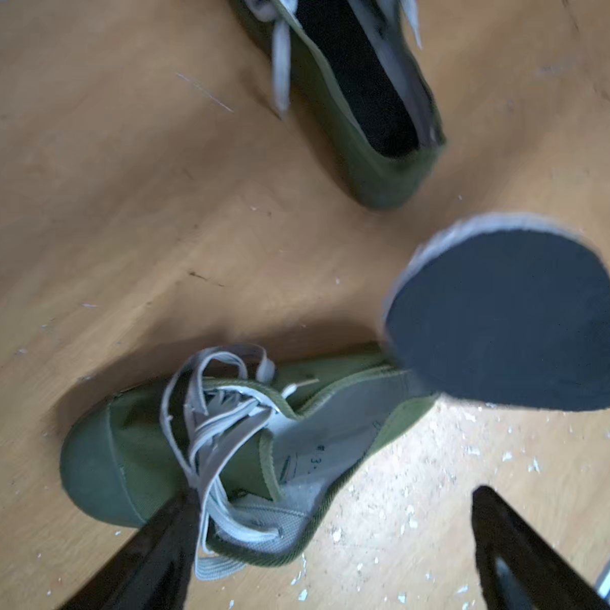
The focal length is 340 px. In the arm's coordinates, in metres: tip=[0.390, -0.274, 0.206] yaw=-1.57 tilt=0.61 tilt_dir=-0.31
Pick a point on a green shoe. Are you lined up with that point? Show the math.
Green shoe: pixel (270, 437)
Where the gripper would land if lowered vertically: (284, 418)
Offset right in the image ~ -0.009 m
Offset up in the image ~ -0.008 m
Image right, in the arm's axes = (cos(yaw), sin(yaw)) = (cos(-1.57), sin(-1.57)) = (0.001, -1.000)
Image up, in the arm's axes = (-sin(yaw), cos(yaw)) = (1.000, 0.001)
Move = offset right * image right + offset up * image up = -0.009 * (0.001, -1.000) + (-0.008) * (1.000, 0.001) = (-0.008, 0.009) m
Target = tip + move = (0.390, -0.274) + (-0.008, 0.009) = (0.382, -0.265) m
Length of the move = sqrt((-0.008)**2 + 0.009**2) = 0.012 m
Lined up (within 0.02 m)? 0.012 < 0.02, so yes
